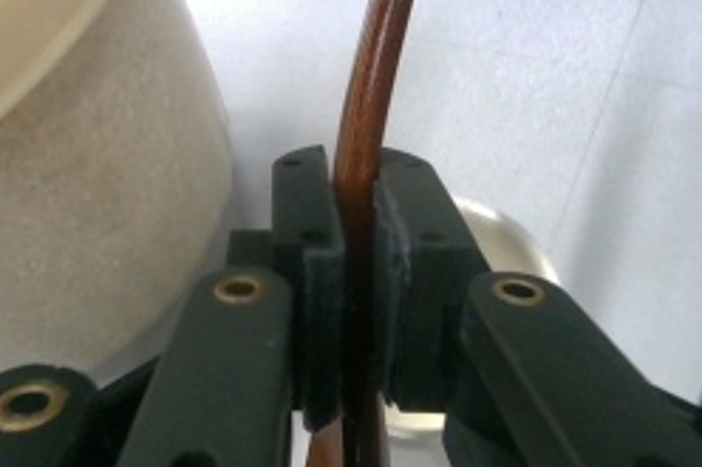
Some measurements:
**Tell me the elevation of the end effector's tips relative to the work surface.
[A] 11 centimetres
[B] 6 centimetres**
A

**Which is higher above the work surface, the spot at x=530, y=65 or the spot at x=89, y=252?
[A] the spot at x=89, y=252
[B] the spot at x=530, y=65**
A

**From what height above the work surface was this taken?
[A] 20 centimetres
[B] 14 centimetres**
A

